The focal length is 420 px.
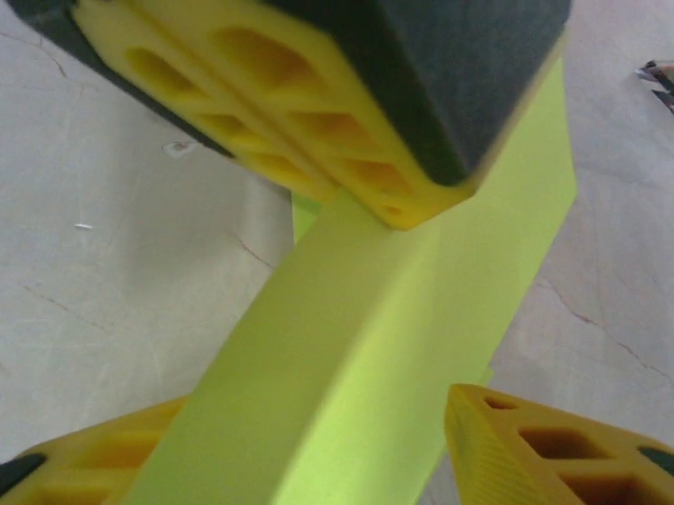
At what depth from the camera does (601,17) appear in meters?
0.23

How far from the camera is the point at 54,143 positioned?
111mm

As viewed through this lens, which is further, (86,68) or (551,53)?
(86,68)

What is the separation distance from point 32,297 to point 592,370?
7.19 inches

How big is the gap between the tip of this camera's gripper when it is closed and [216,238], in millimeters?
59

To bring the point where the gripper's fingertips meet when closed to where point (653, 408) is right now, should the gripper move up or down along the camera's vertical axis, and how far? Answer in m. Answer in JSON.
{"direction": "down", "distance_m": 0.025}

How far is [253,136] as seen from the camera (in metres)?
0.06

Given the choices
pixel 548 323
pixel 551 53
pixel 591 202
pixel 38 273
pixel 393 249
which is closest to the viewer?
pixel 551 53

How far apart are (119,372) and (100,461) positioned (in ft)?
0.12

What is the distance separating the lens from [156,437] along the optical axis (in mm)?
71

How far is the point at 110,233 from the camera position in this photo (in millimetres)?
109

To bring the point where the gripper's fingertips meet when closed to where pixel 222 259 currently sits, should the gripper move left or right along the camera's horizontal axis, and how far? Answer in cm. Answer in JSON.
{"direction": "left", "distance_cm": 3.3}

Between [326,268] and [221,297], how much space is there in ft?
0.17

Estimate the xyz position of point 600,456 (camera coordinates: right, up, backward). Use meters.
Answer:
(0.041, -0.031, -0.062)

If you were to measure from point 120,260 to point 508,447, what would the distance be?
9.9cm

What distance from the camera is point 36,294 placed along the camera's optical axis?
100 millimetres

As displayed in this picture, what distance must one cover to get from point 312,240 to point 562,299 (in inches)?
5.12

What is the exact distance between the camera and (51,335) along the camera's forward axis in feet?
0.32

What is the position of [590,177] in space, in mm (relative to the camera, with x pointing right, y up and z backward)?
(118, 35, -187)

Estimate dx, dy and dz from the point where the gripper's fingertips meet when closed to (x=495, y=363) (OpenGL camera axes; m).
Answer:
(0.054, -0.002, -0.048)

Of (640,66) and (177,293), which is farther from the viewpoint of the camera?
(640,66)

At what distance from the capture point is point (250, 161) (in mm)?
73

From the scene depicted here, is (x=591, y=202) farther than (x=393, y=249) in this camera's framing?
Yes

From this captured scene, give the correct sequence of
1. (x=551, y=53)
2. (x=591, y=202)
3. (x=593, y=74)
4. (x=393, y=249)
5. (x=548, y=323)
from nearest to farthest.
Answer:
1. (x=551, y=53)
2. (x=393, y=249)
3. (x=548, y=323)
4. (x=591, y=202)
5. (x=593, y=74)

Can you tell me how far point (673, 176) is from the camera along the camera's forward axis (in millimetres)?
212

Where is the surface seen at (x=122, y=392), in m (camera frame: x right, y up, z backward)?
(-0.051, -0.034, -0.100)

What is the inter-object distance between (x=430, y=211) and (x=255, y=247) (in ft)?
0.23
